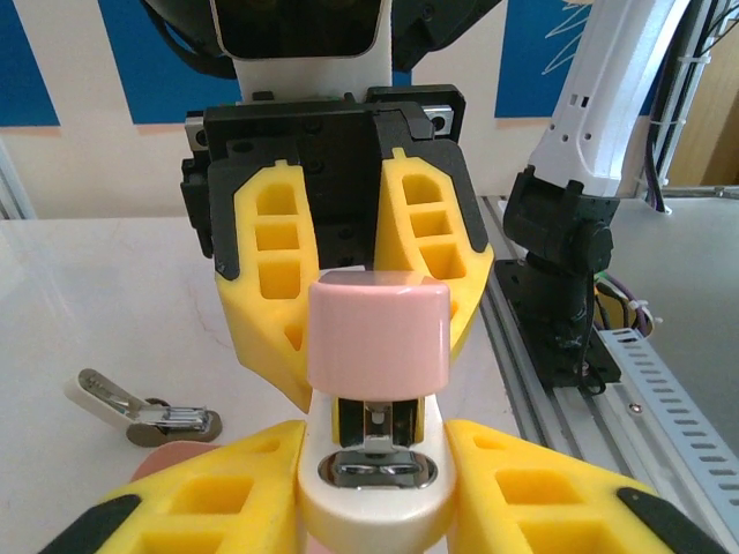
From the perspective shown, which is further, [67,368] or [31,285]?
[31,285]

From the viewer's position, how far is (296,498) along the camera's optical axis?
7.2 centimetres

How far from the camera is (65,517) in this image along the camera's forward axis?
0.30 metres

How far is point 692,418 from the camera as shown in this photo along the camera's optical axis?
1.162 ft

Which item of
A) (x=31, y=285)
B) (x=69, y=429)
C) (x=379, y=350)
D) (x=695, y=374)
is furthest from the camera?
(x=31, y=285)

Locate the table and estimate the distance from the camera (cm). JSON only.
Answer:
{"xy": [69, 300], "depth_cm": 51.3}

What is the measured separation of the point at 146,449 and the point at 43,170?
0.59 m

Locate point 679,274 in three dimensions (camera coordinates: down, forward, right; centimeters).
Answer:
(-0.3, 53.1, 36.5)

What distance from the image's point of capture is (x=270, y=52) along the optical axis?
123 millimetres

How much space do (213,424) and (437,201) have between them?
0.962 ft

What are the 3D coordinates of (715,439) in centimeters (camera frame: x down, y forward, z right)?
(12.2, 33.8, 25.9)

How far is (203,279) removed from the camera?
54.3cm

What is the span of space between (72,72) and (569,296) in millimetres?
718

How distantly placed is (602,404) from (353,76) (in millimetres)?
340

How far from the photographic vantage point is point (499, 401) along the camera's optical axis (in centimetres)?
37.4

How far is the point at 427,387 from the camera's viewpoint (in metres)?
0.07

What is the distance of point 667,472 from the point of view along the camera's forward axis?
1.037 ft

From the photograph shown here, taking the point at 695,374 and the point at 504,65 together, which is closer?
the point at 695,374
